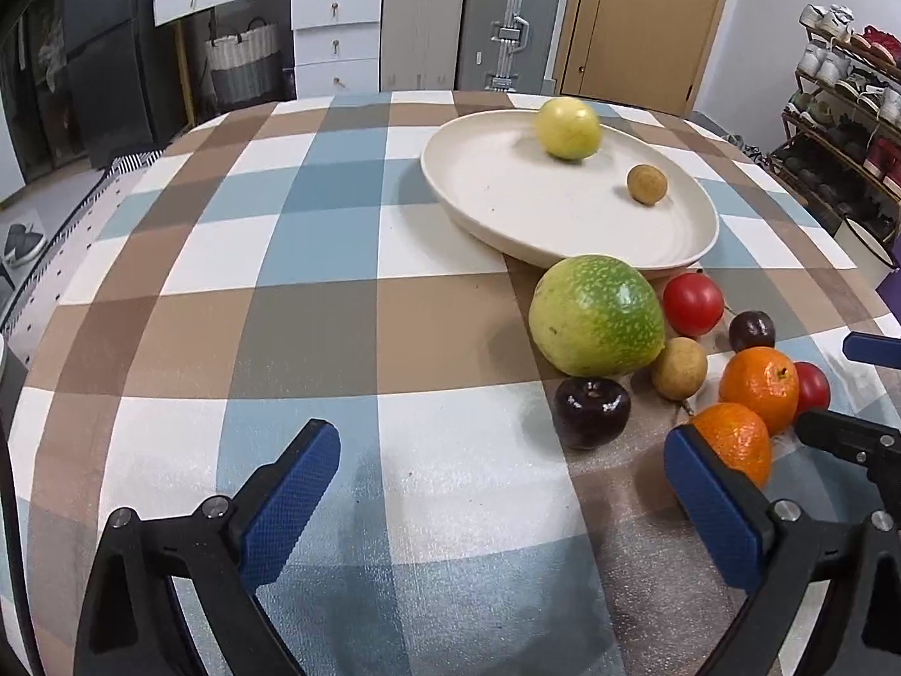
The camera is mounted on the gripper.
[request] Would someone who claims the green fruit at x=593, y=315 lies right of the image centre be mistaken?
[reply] no
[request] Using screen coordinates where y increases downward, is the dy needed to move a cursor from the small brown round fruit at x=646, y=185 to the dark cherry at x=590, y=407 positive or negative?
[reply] positive
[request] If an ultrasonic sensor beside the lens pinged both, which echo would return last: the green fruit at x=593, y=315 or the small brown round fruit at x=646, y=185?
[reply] the small brown round fruit
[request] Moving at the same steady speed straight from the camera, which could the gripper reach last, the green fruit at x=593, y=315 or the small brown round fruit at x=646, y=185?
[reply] the small brown round fruit
